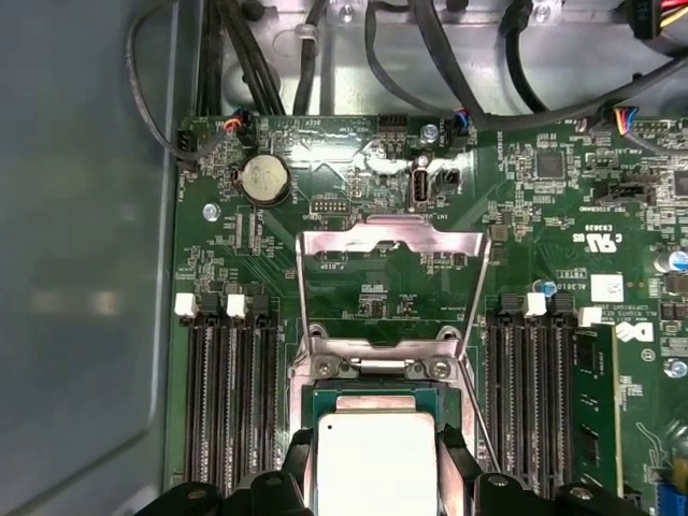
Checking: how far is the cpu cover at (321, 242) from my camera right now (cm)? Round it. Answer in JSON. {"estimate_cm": 14}
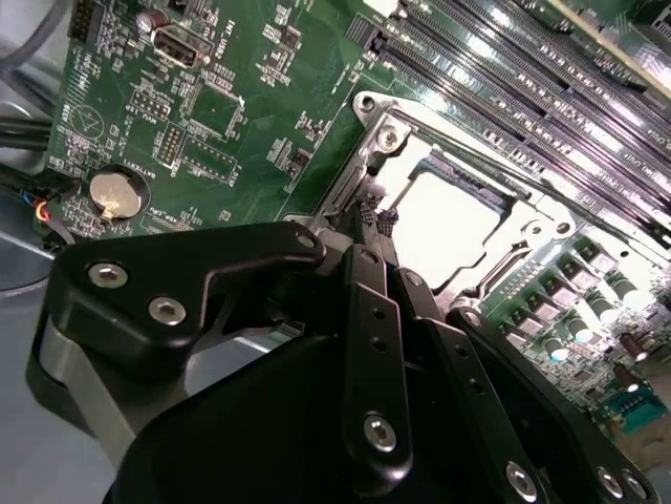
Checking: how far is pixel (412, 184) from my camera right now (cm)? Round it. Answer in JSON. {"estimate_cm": 15}
